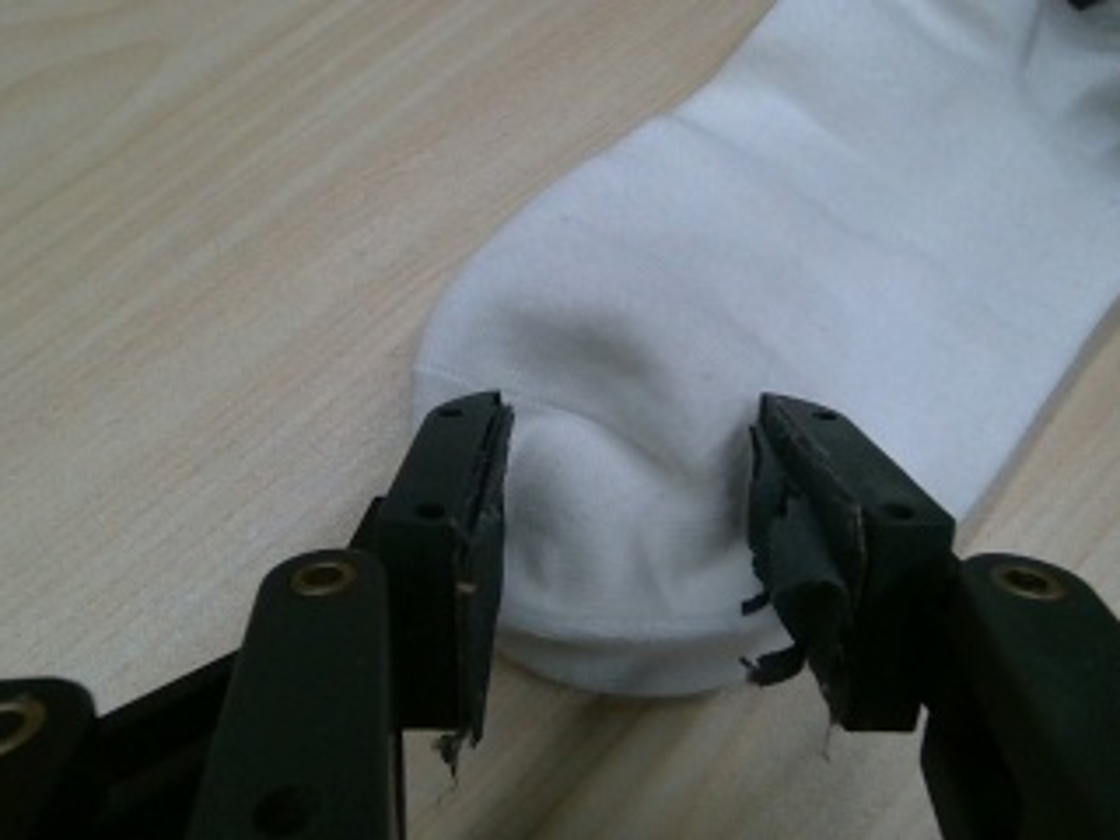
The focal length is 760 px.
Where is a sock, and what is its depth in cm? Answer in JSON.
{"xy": [806, 246], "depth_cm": 12.6}
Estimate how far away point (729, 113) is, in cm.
14.3
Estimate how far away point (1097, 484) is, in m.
0.124
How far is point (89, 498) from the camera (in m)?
0.115
